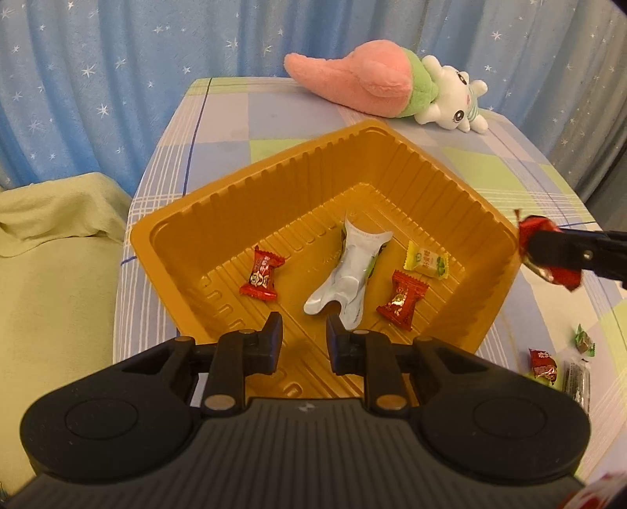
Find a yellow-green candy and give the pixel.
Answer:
[426,263]

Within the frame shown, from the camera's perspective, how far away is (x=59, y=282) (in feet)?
1.785

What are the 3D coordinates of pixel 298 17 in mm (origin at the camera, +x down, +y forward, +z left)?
(-491, 479, 16)

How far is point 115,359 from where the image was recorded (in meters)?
0.183

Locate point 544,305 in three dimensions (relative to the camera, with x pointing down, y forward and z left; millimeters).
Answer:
(69, 258, -284)

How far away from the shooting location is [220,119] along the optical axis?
39.3 centimetres

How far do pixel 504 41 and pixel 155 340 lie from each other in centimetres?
92.7

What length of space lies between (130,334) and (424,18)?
0.759 metres

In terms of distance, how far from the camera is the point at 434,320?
0.760ft

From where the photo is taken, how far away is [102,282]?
574 mm

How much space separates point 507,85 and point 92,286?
1210mm

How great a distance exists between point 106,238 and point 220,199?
0.639m

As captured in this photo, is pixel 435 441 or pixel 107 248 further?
pixel 107 248

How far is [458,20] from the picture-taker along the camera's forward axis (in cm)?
49.7

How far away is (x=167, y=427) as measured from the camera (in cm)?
4.8

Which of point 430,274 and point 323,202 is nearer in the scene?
point 430,274

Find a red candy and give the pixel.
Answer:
(261, 274)

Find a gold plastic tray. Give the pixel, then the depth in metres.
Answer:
[176,219], 0.193 metres

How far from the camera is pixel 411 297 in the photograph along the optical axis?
22.5 centimetres

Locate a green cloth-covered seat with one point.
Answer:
[51,243]
